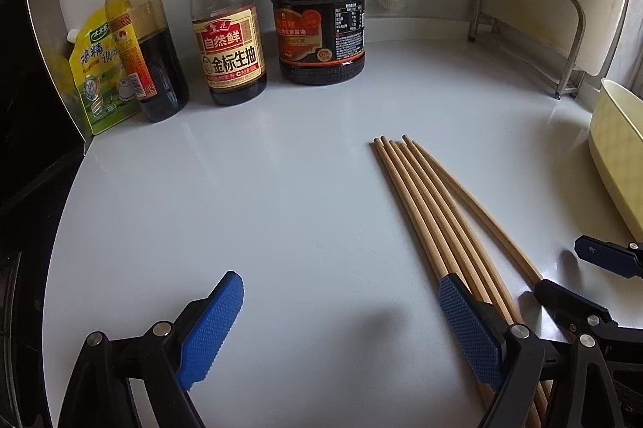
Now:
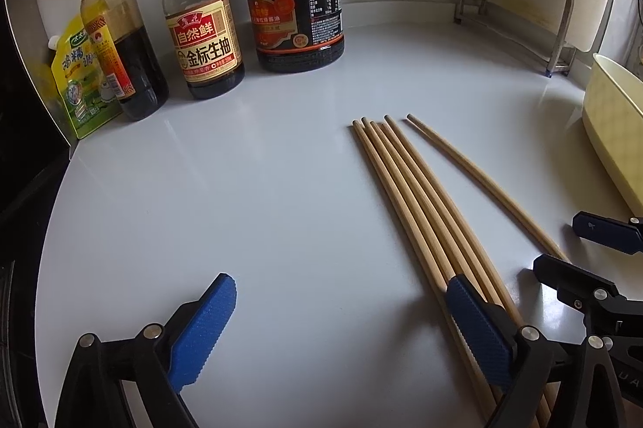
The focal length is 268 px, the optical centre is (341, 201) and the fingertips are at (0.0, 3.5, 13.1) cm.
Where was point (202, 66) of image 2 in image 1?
[227, 73]
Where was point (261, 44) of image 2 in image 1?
[285, 55]
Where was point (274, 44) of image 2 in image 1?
[298, 56]
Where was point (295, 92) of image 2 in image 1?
[317, 105]
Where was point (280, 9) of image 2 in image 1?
[307, 23]
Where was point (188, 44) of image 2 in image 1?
[215, 51]
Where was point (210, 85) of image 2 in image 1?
[233, 92]
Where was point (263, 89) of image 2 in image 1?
[285, 100]
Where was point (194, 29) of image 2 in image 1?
[221, 36]
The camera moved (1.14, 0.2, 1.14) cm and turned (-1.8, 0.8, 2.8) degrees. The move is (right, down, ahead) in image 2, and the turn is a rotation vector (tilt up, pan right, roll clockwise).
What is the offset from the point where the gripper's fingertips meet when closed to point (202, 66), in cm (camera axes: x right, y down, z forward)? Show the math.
Same point in image 1: (227, 73)
Lens distortion: too large to triangulate
Depth ≈ 20.7 cm
Right of the camera ≈ -13.3 cm
Down from the camera ≈ -13.0 cm
Offset = (right, down, depth) − fingertips = (-13.3, -13.0, 20.7) − (0.0, 3.5, 13.1) = (-13.3, -16.5, 7.6) cm
Between the fingers? no
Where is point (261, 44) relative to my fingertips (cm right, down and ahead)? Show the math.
Same point in image 1: (285, 55)
Lens distortion: too large to triangulate
Depth ≈ 24.0 cm
Right of the camera ≈ -8.6 cm
Down from the camera ≈ -16.7 cm
Offset = (right, down, depth) − fingertips = (-8.6, -16.7, 24.0) − (0.0, 3.5, 13.1) = (-8.6, -20.2, 10.9) cm
Between the fingers? no
